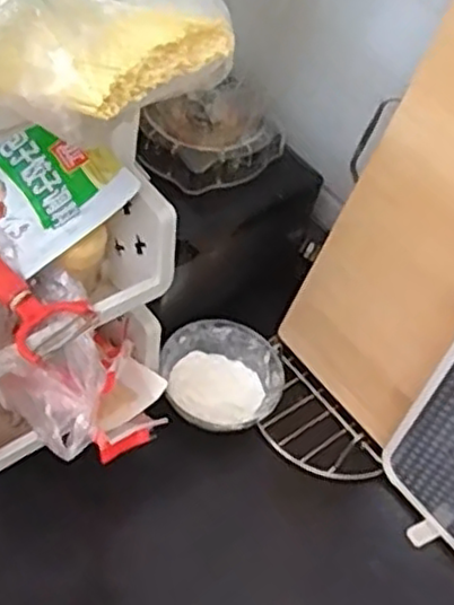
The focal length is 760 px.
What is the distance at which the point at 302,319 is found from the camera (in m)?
0.81

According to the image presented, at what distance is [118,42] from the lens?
34.8 centimetres

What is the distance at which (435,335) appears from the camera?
71.1cm

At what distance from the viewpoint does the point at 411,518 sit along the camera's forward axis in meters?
0.76

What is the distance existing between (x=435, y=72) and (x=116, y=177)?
267 mm

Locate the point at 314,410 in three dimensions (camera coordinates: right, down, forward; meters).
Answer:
(0.087, 0.109, 0.815)

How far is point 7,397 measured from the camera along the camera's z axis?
1.749ft

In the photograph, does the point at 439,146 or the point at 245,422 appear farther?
the point at 245,422

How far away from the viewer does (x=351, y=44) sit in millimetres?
736

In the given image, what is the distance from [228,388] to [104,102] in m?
0.50

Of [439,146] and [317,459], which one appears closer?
[439,146]

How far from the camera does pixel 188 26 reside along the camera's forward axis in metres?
0.37

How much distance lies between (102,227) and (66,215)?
0.03m

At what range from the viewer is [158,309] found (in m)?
0.77

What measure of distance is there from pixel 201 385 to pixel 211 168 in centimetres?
22.1

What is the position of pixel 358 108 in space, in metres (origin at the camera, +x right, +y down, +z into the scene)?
(0.133, -0.200, 0.794)

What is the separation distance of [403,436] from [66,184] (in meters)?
0.38

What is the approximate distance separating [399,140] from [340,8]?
0.470 feet

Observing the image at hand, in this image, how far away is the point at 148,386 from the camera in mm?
701

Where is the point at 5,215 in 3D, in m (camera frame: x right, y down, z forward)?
(-0.179, -0.071, 0.597)
